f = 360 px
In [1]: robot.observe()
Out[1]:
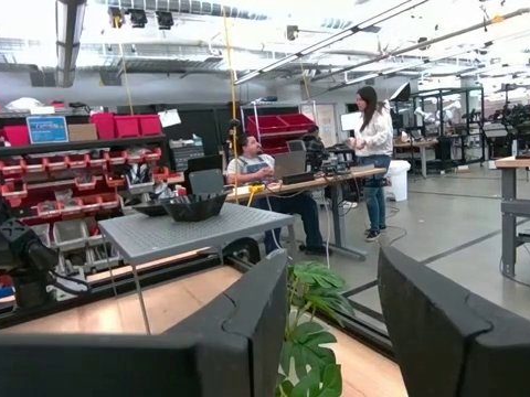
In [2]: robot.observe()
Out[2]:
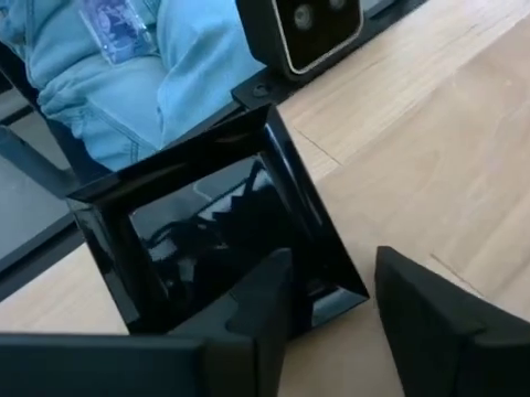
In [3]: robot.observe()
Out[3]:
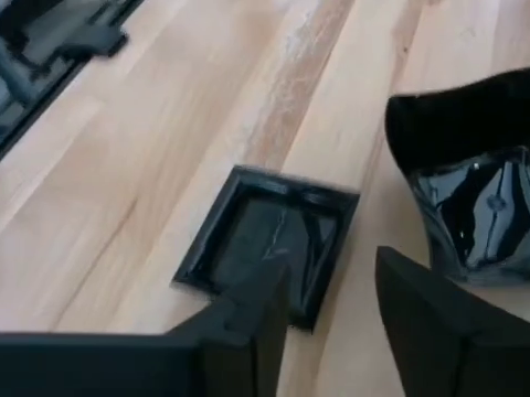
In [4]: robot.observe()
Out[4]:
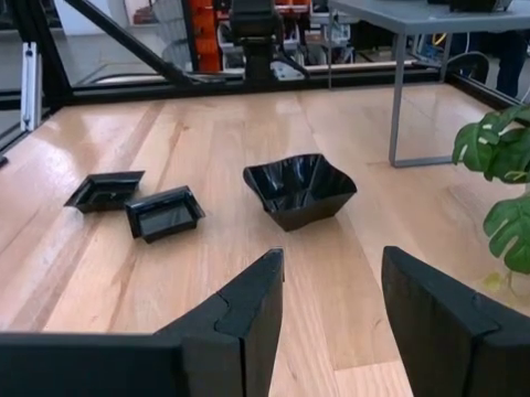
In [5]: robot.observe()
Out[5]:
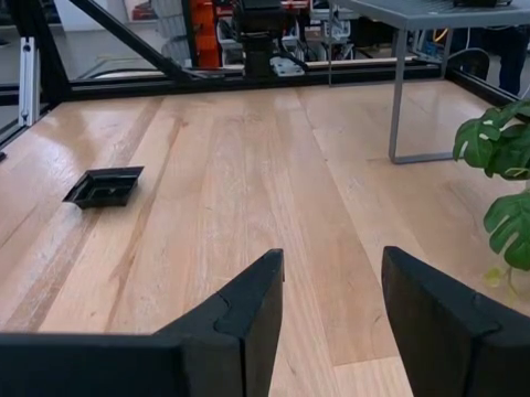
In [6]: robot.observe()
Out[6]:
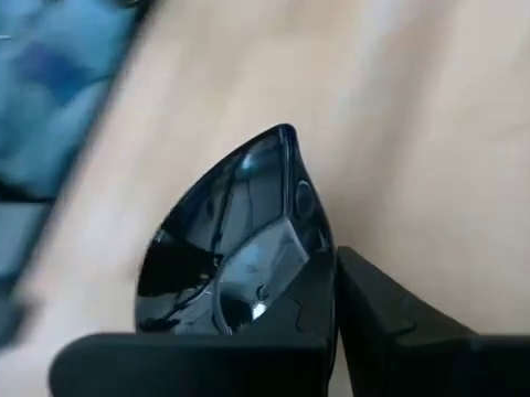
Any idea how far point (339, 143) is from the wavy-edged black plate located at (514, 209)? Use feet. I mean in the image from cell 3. 0.3 feet
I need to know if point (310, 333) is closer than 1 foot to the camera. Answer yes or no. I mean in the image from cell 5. Yes
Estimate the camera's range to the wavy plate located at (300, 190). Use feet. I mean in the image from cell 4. 1.2 feet
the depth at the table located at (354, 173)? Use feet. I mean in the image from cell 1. 9.3 feet
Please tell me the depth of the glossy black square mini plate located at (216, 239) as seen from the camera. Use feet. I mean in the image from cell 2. 0.4 feet
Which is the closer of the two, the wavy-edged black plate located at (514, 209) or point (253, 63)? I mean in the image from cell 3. The wavy-edged black plate located at (514, 209)
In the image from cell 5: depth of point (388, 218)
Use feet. 1.1 feet
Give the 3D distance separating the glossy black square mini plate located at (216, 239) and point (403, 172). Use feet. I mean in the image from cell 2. 0.2 feet
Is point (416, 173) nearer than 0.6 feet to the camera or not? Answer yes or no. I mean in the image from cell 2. Yes
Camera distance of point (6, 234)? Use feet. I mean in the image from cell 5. 1.1 feet
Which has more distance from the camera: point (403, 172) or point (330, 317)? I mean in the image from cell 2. Point (403, 172)
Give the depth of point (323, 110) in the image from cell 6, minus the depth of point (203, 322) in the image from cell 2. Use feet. 0.3 feet
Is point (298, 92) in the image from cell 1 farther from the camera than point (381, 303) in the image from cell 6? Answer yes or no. Yes
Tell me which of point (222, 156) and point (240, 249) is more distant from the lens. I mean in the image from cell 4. Point (222, 156)
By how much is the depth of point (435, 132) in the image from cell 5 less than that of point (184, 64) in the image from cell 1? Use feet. 13.7 feet
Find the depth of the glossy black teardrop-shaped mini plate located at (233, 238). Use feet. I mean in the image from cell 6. 0.4 feet
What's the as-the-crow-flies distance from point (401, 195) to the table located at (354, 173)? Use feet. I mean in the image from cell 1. 7.2 feet
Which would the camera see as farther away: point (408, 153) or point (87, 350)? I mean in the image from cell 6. Point (408, 153)
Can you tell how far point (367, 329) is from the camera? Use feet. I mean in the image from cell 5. 0.7 feet
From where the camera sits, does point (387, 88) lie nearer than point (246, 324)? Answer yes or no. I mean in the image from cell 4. No
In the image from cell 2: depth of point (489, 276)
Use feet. 0.3 feet
